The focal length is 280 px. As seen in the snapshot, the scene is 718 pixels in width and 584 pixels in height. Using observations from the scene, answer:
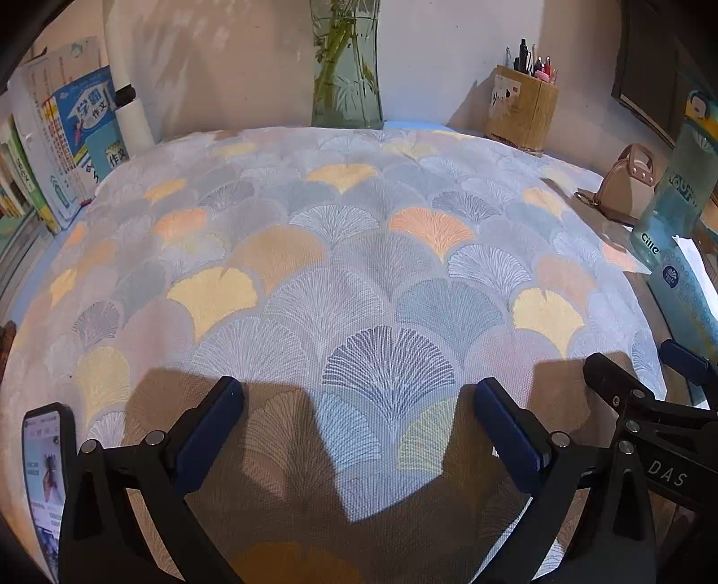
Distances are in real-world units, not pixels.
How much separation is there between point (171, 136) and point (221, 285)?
0.384 meters

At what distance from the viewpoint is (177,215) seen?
0.187 metres

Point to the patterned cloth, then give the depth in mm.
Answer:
(359, 270), 147 mm

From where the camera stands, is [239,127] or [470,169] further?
[239,127]

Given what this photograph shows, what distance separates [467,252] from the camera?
15.8 cm

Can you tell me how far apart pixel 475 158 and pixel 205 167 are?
0.286 metres

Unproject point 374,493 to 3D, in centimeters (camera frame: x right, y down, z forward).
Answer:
(0.7, 7.1, 8.3)

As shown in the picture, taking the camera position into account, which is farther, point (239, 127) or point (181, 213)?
point (239, 127)

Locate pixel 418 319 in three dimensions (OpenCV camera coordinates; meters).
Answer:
(0.030, 0.009, 0.129)

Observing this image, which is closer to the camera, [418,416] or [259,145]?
[418,416]

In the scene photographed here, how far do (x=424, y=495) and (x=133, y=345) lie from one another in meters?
0.162

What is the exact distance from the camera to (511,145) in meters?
0.282

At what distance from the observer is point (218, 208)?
187 mm

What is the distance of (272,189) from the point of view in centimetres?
20.0

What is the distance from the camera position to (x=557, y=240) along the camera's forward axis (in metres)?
0.171

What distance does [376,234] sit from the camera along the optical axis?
0.544 ft

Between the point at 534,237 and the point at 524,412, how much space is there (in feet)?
0.486

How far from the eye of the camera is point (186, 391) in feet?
0.342
